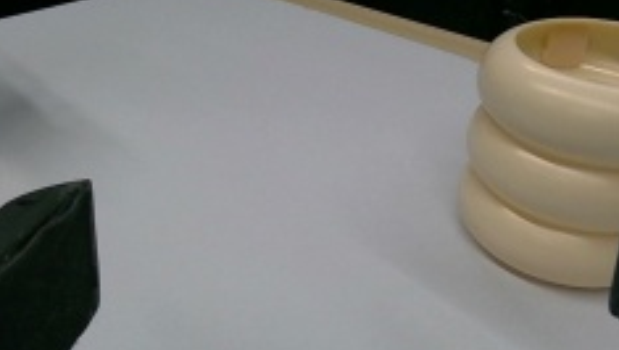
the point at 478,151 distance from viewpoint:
26 centimetres.
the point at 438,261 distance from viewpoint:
28 centimetres.
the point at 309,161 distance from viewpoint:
35 centimetres.
